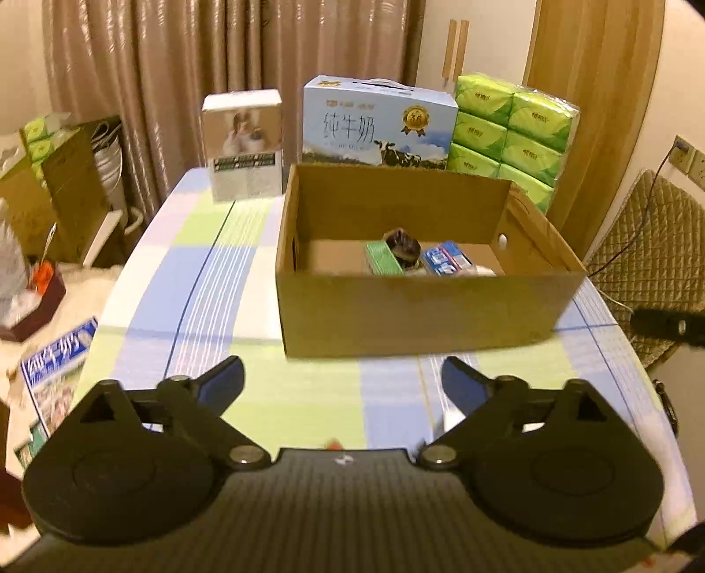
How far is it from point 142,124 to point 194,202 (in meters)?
1.061

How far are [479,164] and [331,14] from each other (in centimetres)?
93.5

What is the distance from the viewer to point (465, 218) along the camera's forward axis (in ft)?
1.586

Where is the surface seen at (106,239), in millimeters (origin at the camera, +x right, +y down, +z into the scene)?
(-892, -153, 997)

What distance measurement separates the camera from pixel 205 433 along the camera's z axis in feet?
0.218

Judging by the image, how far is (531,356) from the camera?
367mm

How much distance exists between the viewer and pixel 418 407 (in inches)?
12.52

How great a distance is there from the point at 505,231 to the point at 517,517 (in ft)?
1.642

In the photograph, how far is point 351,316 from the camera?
30.2 centimetres

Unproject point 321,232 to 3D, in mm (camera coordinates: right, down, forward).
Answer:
(-33, -72, 488)

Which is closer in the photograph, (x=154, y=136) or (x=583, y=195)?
(x=583, y=195)

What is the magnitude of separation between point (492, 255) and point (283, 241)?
37.0cm

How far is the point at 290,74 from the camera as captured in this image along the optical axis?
46.89 inches

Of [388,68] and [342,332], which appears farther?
[388,68]

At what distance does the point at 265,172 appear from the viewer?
54.7cm

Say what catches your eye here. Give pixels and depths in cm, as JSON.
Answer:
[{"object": "checked tablecloth", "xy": [211, 282], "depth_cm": 42.4}]

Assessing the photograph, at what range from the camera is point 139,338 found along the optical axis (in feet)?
1.132

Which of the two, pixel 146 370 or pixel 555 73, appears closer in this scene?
pixel 146 370
